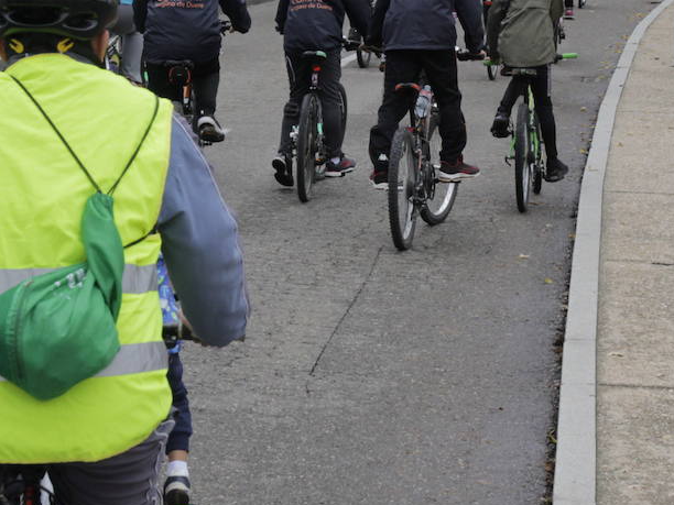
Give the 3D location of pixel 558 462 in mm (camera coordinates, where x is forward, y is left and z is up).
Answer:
(5780, -716, -679)

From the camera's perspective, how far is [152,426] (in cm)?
303

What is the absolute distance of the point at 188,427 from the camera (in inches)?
194

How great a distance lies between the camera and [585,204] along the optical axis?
10500mm

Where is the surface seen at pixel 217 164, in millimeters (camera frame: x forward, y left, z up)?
(12129, 817, 603)

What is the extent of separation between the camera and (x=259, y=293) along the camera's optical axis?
27.8ft

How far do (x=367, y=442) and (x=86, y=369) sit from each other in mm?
3447

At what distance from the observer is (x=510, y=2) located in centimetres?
1046

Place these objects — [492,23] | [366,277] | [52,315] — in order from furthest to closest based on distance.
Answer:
[492,23] → [366,277] → [52,315]

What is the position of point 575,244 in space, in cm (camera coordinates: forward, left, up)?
(932, -125, 4)

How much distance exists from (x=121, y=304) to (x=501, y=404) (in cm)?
395

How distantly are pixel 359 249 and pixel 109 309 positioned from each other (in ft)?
21.9

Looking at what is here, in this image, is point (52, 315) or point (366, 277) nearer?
point (52, 315)

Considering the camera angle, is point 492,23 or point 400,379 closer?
point 400,379

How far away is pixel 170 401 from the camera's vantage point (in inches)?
124

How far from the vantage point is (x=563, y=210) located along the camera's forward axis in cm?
1091

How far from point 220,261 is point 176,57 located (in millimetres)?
7051

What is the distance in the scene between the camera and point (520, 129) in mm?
10386

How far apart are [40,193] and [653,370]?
448 centimetres

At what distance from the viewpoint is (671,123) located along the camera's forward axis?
14.2m

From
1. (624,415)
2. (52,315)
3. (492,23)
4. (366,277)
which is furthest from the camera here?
(492,23)

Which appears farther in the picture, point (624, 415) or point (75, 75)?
point (624, 415)

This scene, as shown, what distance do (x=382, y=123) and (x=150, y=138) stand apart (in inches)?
274
